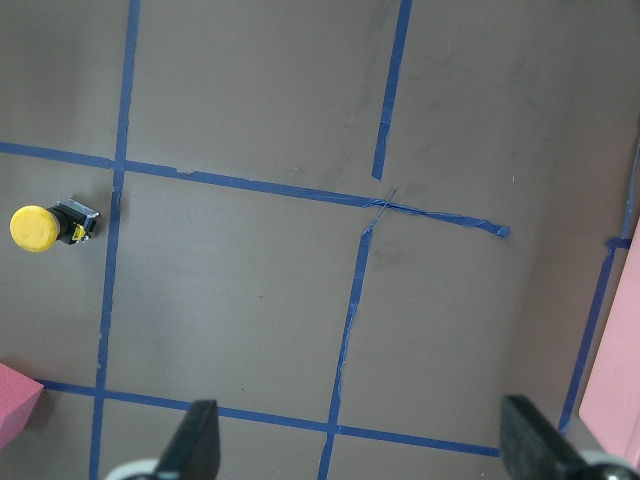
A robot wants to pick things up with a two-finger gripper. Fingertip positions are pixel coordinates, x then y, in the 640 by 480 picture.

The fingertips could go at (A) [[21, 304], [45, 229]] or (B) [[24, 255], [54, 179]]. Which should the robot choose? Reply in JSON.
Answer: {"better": "B", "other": "finger_hits_object"}

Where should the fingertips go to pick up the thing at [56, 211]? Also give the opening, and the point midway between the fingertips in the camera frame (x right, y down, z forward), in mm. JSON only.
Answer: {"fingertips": [[45, 191], [66, 257]], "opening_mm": 60, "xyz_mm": [-233, -15, 406]}

